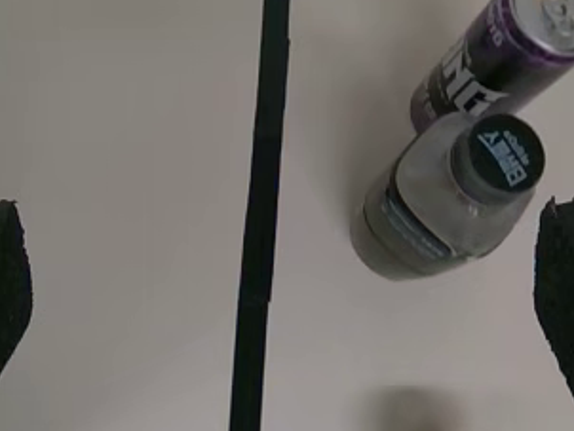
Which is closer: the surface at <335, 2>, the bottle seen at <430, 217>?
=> the bottle seen at <430, 217>
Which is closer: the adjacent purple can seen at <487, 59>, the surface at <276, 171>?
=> the adjacent purple can seen at <487, 59>
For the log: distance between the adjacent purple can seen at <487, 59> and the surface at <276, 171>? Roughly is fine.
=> roughly 15 cm
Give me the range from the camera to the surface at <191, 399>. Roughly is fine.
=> roughly 44 cm
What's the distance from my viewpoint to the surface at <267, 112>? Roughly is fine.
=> roughly 49 cm
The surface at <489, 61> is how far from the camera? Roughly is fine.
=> roughly 39 cm
